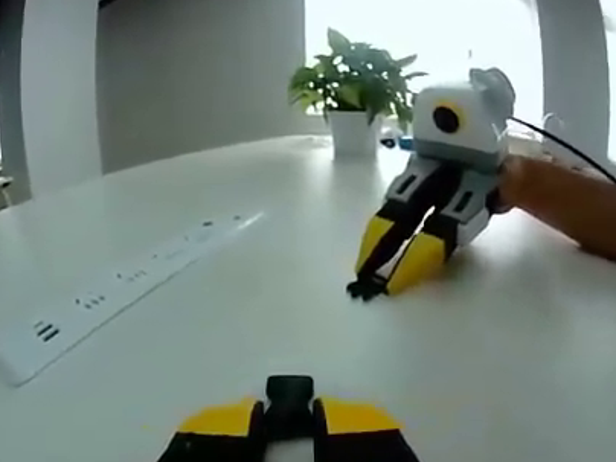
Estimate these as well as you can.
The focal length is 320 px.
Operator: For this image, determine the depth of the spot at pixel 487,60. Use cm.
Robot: The camera is 176.2 cm from the spot at pixel 487,60.
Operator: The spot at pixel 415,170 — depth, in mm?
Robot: Maybe 264 mm.
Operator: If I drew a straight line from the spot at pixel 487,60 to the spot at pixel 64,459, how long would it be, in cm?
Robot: Looks like 251.4 cm.
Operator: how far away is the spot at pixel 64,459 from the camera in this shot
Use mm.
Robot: The spot at pixel 64,459 sits about 75 mm away.
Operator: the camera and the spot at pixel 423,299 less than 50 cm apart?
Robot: Yes
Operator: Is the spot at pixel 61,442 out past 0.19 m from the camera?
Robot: No
